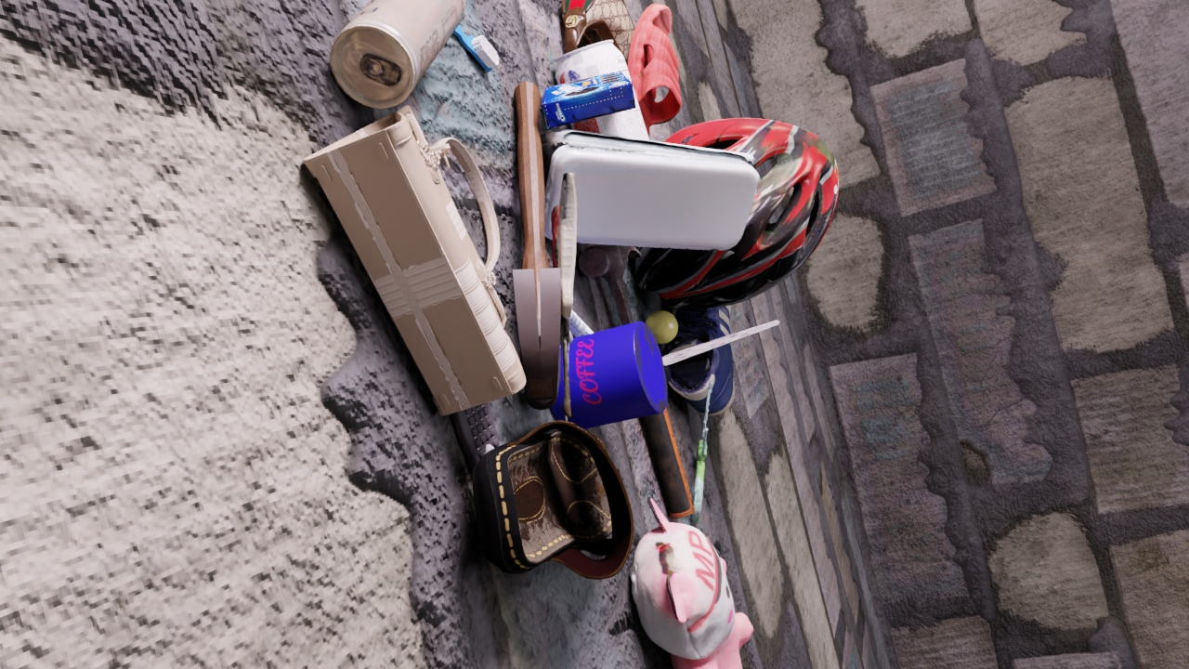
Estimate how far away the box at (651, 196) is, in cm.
83.0
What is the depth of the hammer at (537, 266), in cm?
70.4
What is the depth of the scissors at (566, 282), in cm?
69.0
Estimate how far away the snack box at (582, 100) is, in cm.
81.6
